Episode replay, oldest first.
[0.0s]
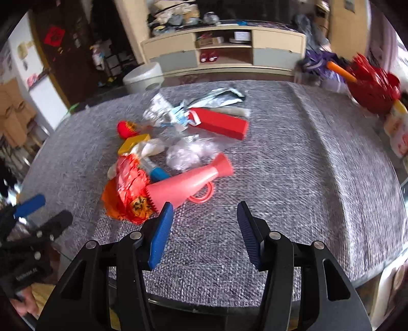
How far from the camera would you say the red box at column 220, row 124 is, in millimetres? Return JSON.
{"estimate_mm": 188}
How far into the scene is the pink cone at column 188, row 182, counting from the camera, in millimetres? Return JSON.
{"estimate_mm": 155}
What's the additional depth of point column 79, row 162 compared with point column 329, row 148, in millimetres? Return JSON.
{"estimate_mm": 71}
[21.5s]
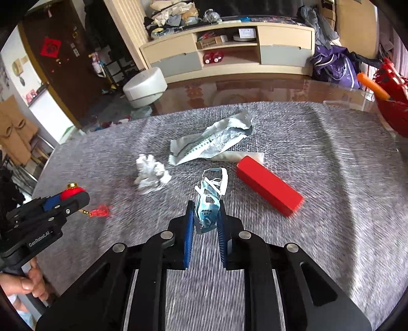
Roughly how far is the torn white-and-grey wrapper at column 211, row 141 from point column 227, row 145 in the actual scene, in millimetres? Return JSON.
{"estimate_mm": 22}
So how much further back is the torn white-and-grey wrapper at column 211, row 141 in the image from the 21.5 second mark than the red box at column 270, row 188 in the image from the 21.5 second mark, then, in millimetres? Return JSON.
{"estimate_mm": 37}
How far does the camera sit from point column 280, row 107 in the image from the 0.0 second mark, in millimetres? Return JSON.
{"estimate_mm": 246}
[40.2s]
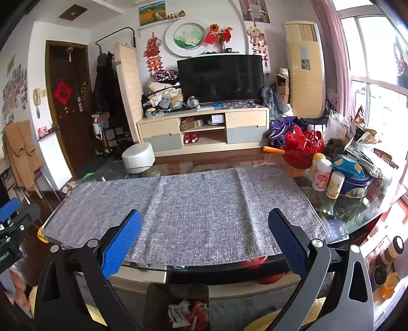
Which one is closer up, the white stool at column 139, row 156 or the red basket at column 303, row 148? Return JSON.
{"estimate": "red basket"}
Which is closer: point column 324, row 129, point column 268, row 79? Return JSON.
{"estimate": "point column 324, row 129"}
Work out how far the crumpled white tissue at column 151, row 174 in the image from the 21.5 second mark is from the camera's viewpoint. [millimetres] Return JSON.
{"estimate_mm": 178}
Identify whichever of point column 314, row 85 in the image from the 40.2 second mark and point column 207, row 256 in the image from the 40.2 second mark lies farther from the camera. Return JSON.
{"estimate": "point column 314, row 85 in the image from the 40.2 second mark"}
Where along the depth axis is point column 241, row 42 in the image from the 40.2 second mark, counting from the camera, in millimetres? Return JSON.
{"estimate_mm": 1579}
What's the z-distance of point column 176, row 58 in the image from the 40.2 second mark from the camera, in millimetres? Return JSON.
{"estimate_mm": 1715}
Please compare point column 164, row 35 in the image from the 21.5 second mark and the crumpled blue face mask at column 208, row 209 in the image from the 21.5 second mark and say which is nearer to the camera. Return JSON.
{"estimate": "crumpled blue face mask at column 208, row 209 in the image from the 21.5 second mark"}
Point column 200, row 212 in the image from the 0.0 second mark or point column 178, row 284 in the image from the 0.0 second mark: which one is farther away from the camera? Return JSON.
{"estimate": "point column 200, row 212 in the image from the 0.0 second mark"}
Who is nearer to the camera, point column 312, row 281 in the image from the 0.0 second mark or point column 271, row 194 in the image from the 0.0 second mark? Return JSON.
{"estimate": "point column 312, row 281 in the image from the 0.0 second mark"}
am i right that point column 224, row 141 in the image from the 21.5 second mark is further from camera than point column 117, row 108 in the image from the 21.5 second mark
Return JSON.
{"estimate": false}
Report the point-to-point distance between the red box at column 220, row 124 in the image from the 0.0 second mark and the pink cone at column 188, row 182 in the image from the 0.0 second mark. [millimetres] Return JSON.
{"estimate_mm": 84}
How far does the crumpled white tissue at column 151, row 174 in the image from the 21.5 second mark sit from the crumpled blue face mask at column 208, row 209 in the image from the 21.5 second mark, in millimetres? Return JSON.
{"estimate_mm": 94}
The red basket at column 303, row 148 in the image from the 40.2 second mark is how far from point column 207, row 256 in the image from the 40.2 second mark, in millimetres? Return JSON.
{"estimate_mm": 529}
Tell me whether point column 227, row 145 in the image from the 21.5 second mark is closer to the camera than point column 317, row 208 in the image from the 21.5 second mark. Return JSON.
{"estimate": false}
